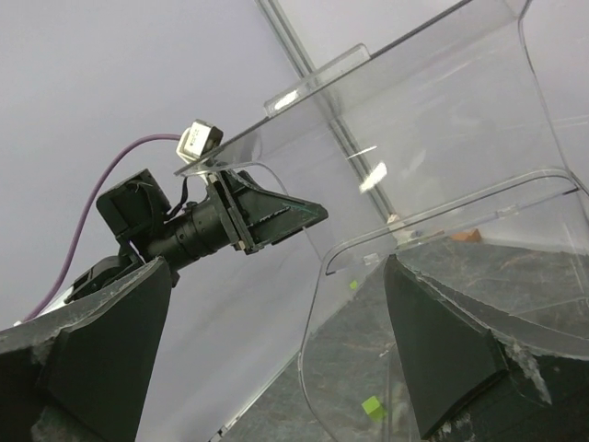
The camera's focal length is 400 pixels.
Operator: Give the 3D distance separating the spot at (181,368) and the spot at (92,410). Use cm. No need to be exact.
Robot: 81 centimetres
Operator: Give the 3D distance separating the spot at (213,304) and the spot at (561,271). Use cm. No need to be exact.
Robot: 65 centimetres
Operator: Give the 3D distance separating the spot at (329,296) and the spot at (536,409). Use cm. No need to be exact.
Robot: 95 centimetres
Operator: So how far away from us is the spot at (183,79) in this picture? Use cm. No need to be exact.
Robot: 77 centimetres
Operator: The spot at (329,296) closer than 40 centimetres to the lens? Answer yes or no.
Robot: No
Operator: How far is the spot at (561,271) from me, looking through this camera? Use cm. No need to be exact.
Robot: 67 centimetres
